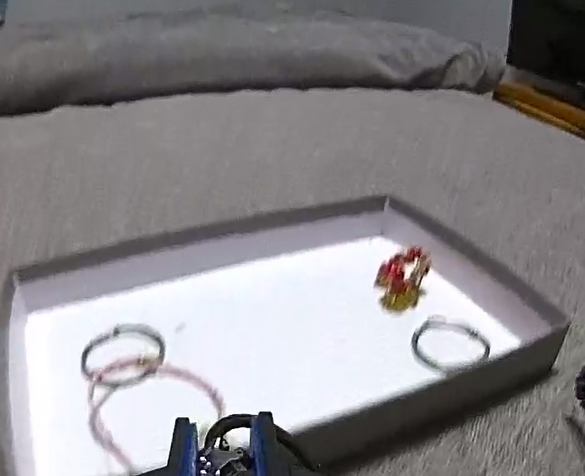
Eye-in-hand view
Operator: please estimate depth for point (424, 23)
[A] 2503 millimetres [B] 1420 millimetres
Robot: A
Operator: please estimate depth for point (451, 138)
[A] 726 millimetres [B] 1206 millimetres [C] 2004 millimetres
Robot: A
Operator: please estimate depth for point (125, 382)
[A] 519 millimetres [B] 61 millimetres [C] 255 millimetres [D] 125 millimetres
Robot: C
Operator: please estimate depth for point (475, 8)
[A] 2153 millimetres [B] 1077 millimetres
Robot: A
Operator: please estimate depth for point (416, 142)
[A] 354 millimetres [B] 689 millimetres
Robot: B
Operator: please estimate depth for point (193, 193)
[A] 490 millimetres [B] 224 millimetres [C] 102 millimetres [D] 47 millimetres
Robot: A
